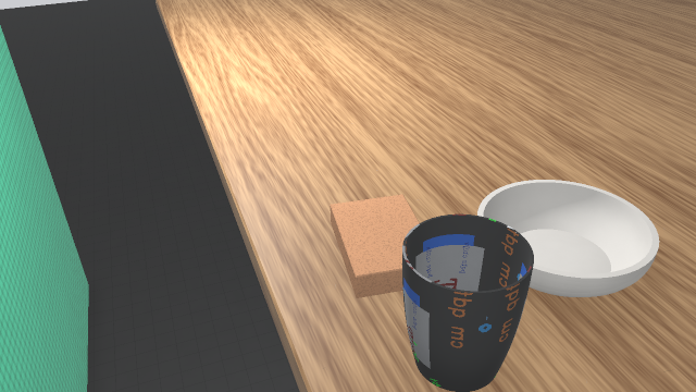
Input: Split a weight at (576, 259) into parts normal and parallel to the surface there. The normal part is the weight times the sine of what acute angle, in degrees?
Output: 90
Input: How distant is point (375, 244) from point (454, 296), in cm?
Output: 14.2
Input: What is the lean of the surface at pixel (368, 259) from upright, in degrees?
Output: 90
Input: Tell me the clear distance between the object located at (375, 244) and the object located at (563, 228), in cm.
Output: 3.2
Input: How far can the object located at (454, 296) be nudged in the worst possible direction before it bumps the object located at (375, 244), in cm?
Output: 3.7
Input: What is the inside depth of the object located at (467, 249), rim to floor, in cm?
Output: 7.8
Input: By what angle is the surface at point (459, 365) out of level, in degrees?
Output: 81
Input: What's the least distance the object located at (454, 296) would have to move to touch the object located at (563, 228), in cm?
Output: 3.3
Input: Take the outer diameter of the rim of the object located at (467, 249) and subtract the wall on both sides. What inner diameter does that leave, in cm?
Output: 6.7
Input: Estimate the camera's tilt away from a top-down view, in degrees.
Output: 58
